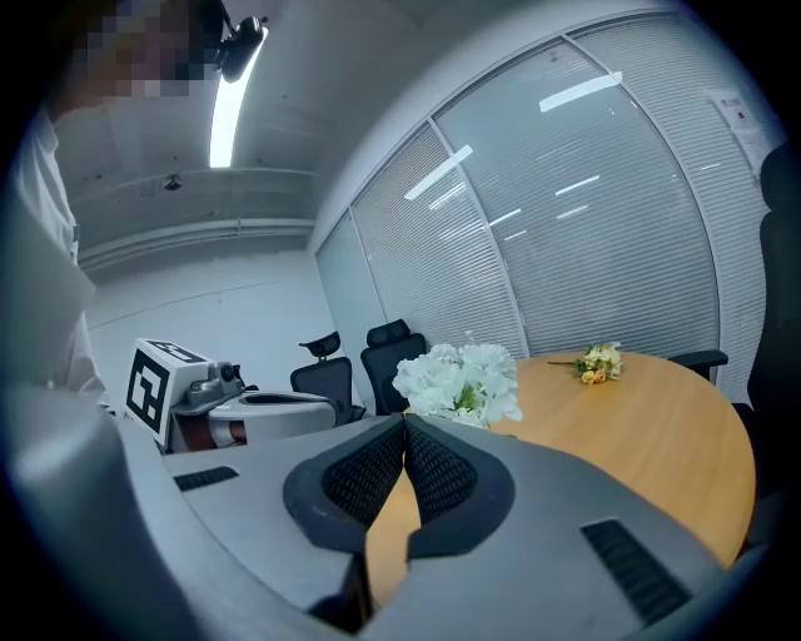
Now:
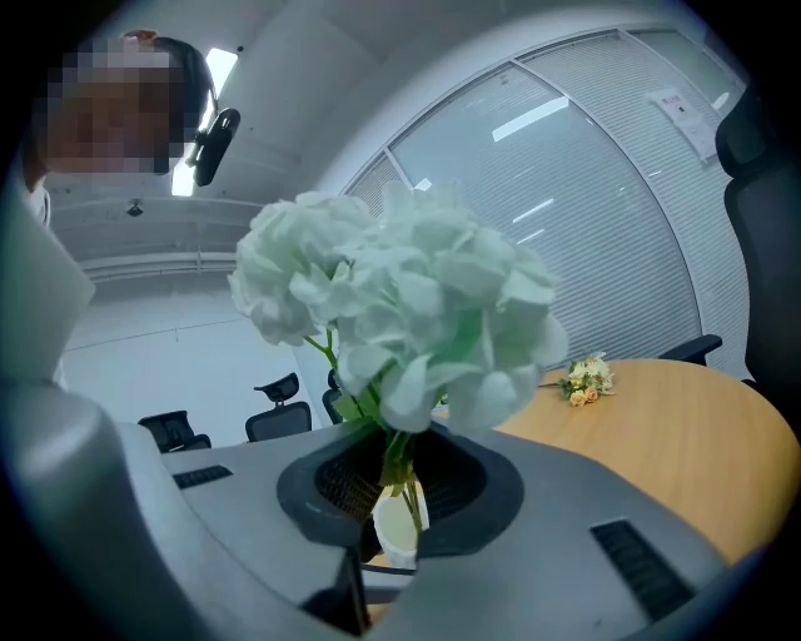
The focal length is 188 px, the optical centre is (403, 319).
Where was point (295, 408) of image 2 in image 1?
[338, 363]
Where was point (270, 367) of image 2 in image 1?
[309, 326]
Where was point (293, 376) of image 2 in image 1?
[335, 334]
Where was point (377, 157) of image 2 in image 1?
[420, 126]
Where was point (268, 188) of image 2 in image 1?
[303, 154]
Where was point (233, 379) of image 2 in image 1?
[274, 337]
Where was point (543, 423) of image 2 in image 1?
[556, 393]
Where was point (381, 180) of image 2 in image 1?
[424, 150]
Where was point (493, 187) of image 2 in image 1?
[539, 168]
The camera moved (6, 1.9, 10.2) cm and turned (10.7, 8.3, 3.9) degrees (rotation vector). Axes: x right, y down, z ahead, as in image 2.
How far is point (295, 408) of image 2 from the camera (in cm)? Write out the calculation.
Same point in image 1: (338, 363)
Lens distortion: too large to triangulate
Depth by eye ≈ 101.0 cm
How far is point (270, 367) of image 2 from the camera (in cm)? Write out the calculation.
Same point in image 1: (309, 326)
Lens distortion: too large to triangulate
Depth by eye ≈ 194.3 cm
